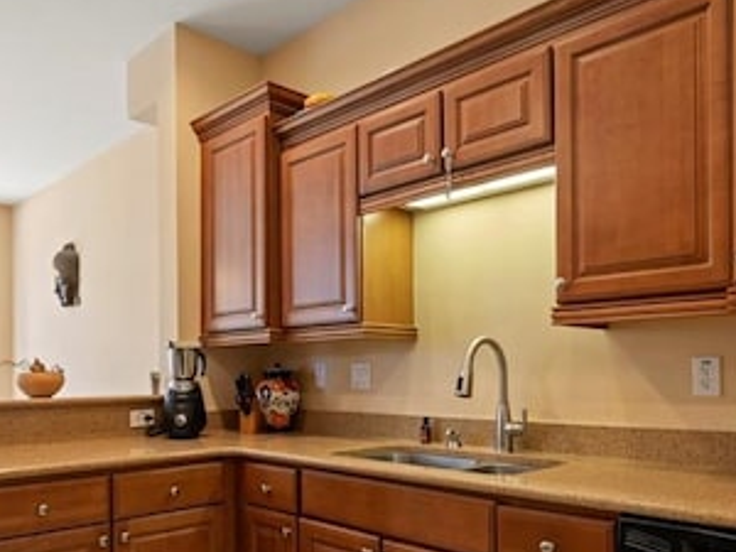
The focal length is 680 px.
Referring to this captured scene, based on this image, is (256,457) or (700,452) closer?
(700,452)

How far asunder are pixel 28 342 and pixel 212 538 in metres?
4.26

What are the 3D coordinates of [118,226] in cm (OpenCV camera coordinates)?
(-179, -34, 477)

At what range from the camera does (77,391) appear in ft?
16.6

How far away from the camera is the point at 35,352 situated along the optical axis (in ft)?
18.5

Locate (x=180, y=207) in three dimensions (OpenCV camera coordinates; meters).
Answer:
(-0.88, -0.31, 3.15)

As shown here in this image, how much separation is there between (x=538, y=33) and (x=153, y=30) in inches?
76.3

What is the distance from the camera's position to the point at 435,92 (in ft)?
7.86

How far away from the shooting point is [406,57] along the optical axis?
9.60ft

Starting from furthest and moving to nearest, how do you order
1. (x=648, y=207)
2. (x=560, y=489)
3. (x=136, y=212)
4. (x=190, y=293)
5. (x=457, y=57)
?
(x=136, y=212), (x=190, y=293), (x=457, y=57), (x=648, y=207), (x=560, y=489)

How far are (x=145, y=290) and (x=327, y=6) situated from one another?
2.21 metres

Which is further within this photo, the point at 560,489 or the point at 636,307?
the point at 636,307

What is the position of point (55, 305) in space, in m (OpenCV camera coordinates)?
(-2.60, 0.25, 5.42)

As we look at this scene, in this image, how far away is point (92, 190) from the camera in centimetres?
509

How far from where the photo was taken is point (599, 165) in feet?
6.52

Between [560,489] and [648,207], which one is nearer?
[560,489]

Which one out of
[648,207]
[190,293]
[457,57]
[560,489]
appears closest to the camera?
[560,489]

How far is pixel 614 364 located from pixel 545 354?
0.23 meters

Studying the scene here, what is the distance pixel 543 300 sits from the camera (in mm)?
2365

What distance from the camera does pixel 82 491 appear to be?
2005 millimetres

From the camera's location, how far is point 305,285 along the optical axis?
274 cm

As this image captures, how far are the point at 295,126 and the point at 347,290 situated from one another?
29.0 inches

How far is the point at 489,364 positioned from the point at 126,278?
10.0ft
